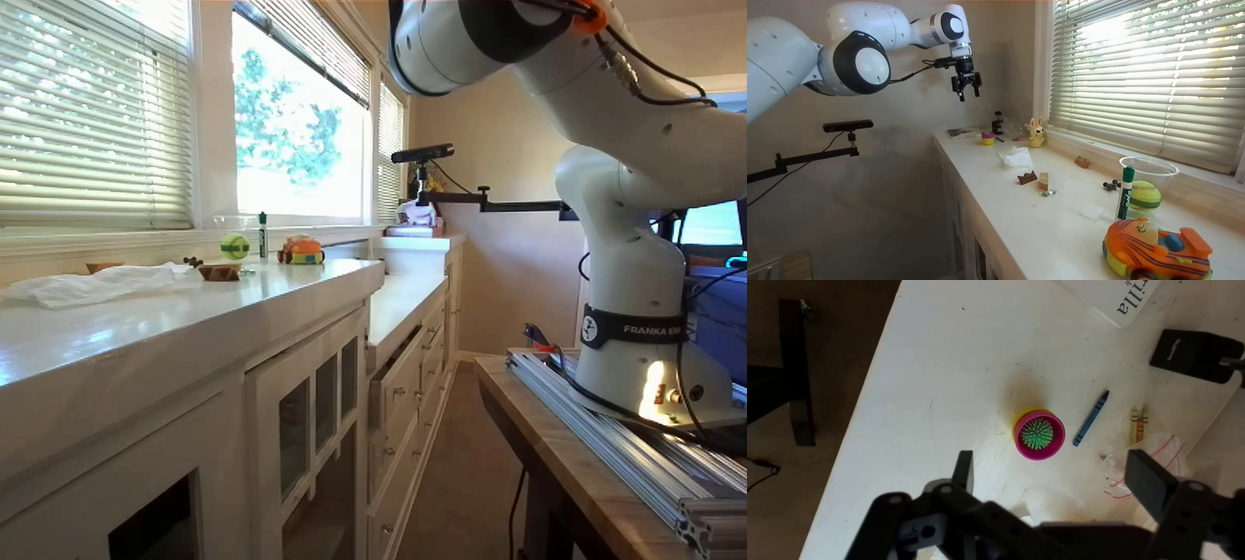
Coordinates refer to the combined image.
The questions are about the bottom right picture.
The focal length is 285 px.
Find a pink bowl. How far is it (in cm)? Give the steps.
Location: (1058, 436)
Edge pixels: (1013, 435), (1065, 435)
Size in pixels = 1065 − 1013 = 52 px
Physical size ≈ 6.1 cm
Distance from the camera = focal length × physical size / size in pixels = 285 × 6.1 / 52 = 33.4 cm
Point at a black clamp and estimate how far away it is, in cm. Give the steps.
Location: (1194, 356)
Edge pixels: (1194, 377), (1206, 332)
Size in pixels = √((1206 − 1194)² + (377 − 332)²) = 47 px
Physical size ≈ 4.7 cm
Distance from the camera = focal length × physical size / size in pixels = 285 × 4.7 / 47 = 28.5 cm
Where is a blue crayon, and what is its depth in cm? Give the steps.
Location: (1091, 418)
Edge pixels: (1074, 445), (1108, 390)
Size in pixels = √((1108 − 1074)² + (445 − 390)²) = 65 px
Physical size ≈ 8.6 cm
Distance from the camera = focal length × physical size / size in pixels = 285 × 8.6 / 65 = 37.7 cm
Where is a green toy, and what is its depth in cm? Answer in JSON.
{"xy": [1037, 433], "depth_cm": 33.4}
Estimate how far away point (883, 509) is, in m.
0.101
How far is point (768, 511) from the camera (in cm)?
141.5
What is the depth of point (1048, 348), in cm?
34.7
